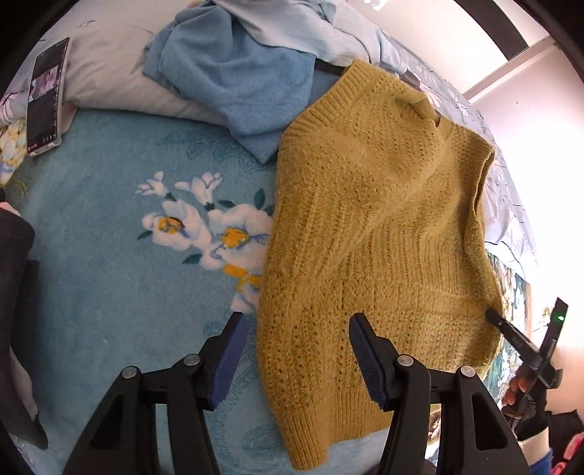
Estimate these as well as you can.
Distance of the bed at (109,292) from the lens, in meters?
About 0.152m from the camera.
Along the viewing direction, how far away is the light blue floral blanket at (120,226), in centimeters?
Looks like 16.7cm.
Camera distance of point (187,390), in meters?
It's roughly 0.058m from the lens.
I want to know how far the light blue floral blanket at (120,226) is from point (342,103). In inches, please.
I'd say 10.7in.
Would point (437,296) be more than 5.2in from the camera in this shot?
Yep
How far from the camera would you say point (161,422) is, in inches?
Estimated at 5.4in.
